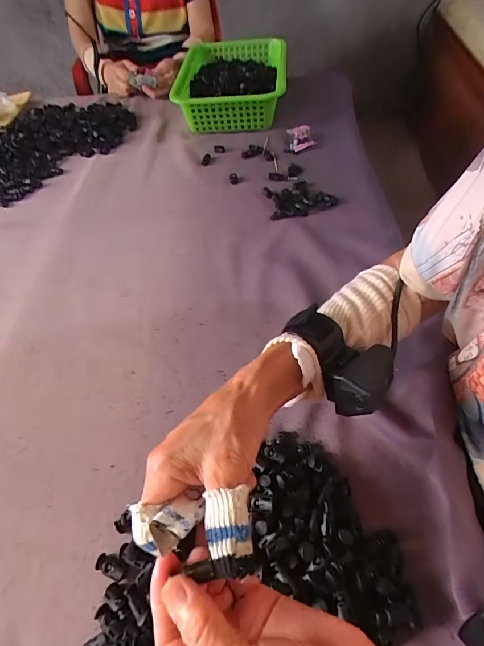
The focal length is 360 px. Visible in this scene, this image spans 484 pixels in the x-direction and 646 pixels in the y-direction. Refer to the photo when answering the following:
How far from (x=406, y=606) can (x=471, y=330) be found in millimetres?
226

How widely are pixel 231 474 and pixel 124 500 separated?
7.57 inches

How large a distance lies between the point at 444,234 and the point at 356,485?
22.9cm

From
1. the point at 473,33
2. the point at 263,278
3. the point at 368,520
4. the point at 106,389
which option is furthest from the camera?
the point at 473,33

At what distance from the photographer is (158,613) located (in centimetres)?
19.3

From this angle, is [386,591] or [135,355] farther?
[135,355]

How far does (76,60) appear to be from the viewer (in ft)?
3.338

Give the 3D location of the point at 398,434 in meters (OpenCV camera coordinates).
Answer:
(0.152, 0.108, 0.352)

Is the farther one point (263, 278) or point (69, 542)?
point (263, 278)

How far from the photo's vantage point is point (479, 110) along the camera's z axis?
5.068ft

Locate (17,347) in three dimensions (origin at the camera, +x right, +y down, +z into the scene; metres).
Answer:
(-0.284, 0.031, 0.461)

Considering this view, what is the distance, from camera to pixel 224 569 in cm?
18.9

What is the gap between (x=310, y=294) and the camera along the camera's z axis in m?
0.504

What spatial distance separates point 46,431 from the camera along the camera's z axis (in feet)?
1.288

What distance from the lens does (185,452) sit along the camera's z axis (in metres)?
0.221

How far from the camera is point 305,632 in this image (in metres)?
0.193

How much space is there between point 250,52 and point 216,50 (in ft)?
0.283

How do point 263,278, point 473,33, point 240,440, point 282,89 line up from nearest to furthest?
point 240,440 → point 263,278 → point 282,89 → point 473,33

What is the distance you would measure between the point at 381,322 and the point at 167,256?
12.95 inches

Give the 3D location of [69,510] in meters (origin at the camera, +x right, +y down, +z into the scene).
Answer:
(-0.164, 0.179, 0.347)

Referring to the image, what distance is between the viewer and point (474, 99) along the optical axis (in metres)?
1.515

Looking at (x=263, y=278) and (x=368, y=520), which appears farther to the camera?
(x=263, y=278)
